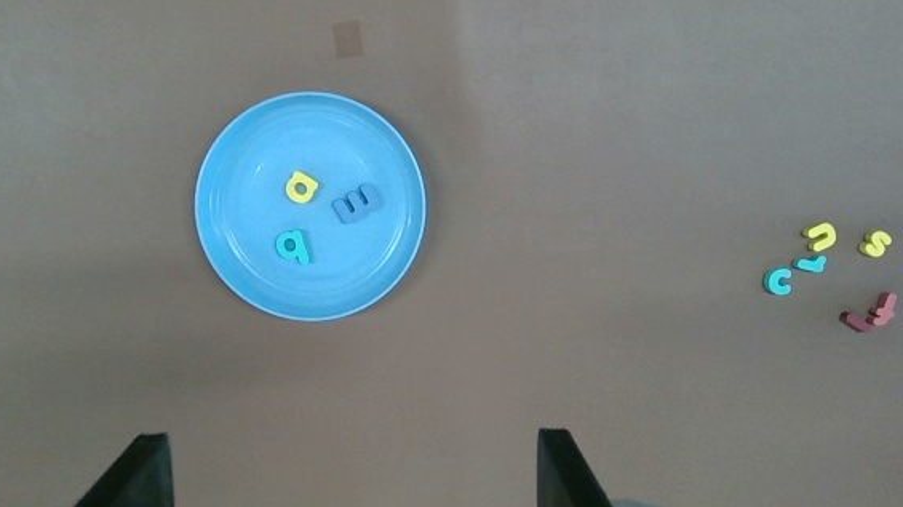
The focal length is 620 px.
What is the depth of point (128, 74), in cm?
54.0
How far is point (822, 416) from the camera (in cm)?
59.8
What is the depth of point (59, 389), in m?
0.57
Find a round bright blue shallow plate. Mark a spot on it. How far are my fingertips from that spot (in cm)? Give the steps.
Where the fingertips would meet: pixel (357, 442), depth ≈ 16.4 cm
Round bright blue shallow plate: pixel (325, 136), depth ≈ 54.7 cm
Ahead = object depth - fingertip depth = 54.7 - 16.4 = 38.3 cm
Right of the fingertips ≈ -5.3 cm
Down from the fingertips ≈ -12.5 cm
Distance = sqrt(ahead^2 + right^2 + down^2) = sqrt(38.3^2 + (-5.3)^2 + (-12.5)^2) = 40.6 cm
